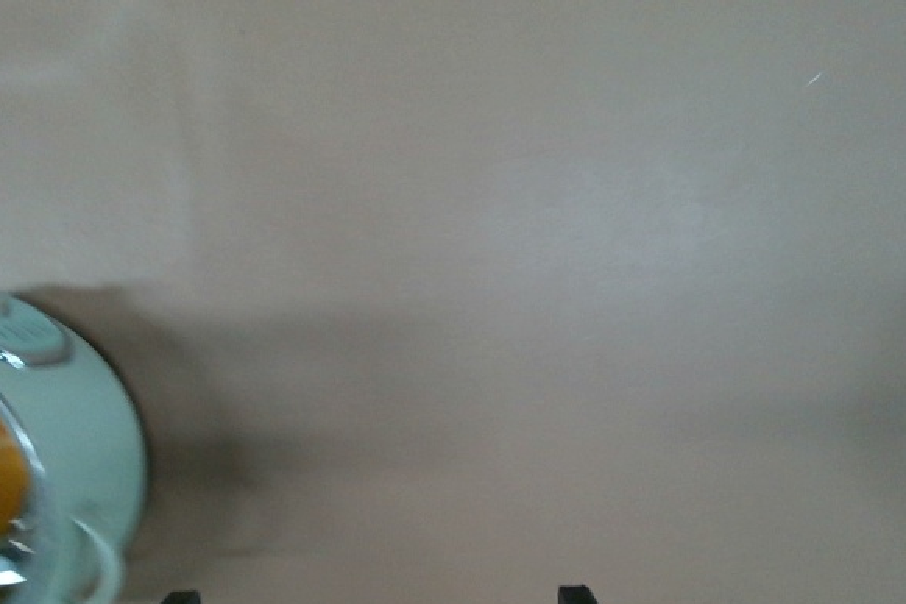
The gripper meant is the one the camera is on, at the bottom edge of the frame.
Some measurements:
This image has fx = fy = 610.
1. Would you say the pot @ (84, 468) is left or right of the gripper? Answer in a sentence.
In this image, the pot @ (84, 468) sits on the gripper's left.
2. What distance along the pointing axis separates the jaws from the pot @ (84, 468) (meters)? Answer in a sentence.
Moving straight along its axis, the tool tip reaches the level of the pot @ (84, 468) after 0.224 m.
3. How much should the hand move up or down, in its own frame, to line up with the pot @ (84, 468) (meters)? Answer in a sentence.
For the arm to point straight at the pot @ (84, 468), its up/down shift in gripper coordinates is 0.025 m down.
